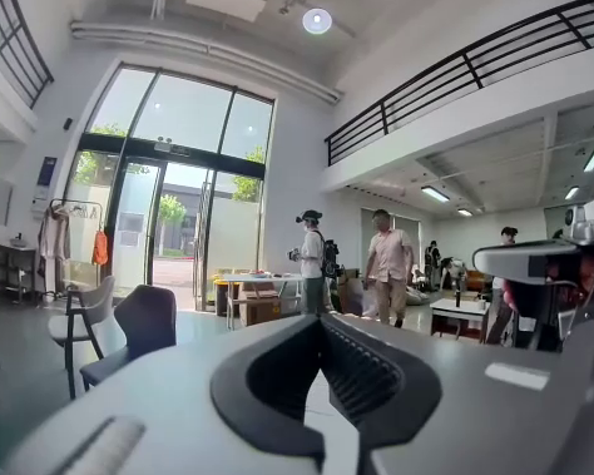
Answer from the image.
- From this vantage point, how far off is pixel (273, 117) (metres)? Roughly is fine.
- About 3.7 meters
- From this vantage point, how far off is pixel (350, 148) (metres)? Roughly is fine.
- About 3.5 meters
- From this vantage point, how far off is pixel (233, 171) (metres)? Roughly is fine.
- About 3.4 meters
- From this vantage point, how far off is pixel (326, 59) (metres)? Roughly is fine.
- About 3.6 meters
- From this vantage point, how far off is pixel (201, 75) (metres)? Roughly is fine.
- About 3.1 meters
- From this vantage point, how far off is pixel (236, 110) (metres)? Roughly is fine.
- About 3.5 meters
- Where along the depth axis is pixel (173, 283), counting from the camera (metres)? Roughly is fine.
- About 3.0 meters
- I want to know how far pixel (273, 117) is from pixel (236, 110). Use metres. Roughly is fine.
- About 0.8 meters
